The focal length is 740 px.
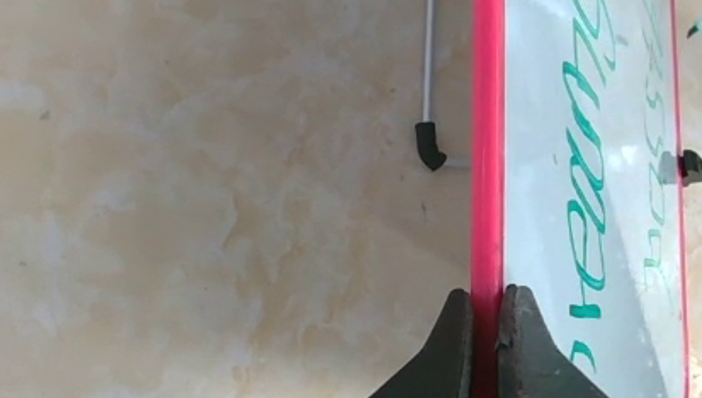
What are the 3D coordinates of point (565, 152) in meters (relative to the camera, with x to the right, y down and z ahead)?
(0.056, -0.012, 0.187)

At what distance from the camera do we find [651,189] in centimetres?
31.0

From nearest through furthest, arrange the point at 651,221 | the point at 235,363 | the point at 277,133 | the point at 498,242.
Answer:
the point at 498,242, the point at 651,221, the point at 235,363, the point at 277,133

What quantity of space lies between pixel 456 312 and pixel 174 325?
0.795 ft

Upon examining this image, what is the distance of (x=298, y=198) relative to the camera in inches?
14.57

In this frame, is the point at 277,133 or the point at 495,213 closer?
the point at 495,213

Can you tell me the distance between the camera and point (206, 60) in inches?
14.61

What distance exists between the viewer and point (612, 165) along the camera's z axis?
238mm

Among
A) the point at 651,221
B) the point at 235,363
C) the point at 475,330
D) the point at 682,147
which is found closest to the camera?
the point at 475,330

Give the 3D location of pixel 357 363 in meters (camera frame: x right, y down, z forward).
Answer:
(0.004, 0.080, 0.363)

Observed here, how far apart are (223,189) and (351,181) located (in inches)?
2.43

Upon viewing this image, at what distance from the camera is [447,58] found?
1.335ft

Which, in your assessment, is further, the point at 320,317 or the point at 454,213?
the point at 454,213

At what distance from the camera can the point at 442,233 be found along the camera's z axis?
387 millimetres

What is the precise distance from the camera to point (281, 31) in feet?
1.259

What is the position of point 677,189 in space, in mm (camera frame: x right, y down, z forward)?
(181, -5, 385)

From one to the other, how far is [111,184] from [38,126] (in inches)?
1.49

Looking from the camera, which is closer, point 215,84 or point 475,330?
point 475,330

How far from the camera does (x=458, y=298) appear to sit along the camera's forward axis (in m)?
0.133

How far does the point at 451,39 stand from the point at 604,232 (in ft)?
0.700

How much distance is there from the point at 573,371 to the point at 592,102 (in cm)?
13.9

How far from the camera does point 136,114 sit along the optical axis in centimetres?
35.8

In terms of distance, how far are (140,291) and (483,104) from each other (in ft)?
0.776
